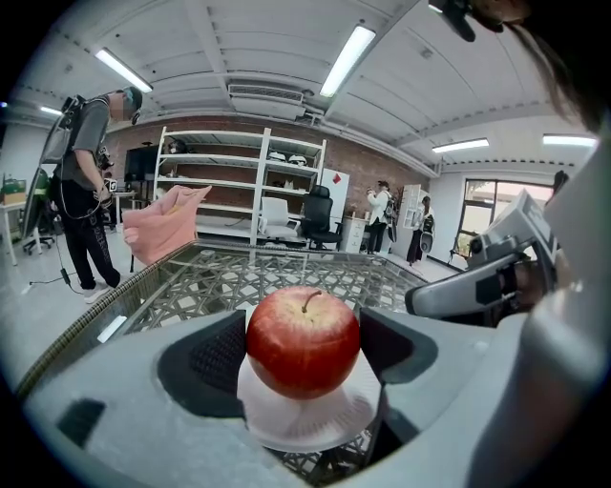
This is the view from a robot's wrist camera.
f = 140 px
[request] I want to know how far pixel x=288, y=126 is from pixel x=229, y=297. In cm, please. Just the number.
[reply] 358.0
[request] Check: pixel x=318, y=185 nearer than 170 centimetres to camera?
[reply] no
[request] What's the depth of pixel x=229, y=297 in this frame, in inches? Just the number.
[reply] 7.9
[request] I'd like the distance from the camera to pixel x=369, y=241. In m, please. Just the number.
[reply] 3.318
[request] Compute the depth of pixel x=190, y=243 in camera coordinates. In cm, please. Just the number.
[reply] 31.4
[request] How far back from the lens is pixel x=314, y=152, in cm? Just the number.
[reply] 252.6
